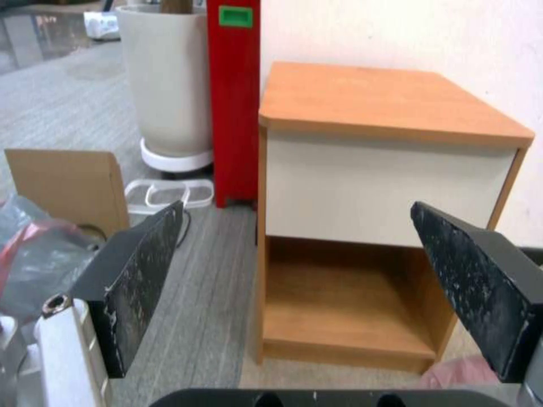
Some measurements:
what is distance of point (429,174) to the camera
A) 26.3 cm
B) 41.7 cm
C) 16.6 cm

B)

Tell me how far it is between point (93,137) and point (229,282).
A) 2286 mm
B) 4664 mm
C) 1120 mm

C)

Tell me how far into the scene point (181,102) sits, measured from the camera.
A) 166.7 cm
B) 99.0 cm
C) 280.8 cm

B)

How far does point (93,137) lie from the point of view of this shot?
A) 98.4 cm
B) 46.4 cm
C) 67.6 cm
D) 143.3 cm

D)

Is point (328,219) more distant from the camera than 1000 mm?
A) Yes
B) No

B)

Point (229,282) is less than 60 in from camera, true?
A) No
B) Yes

B)

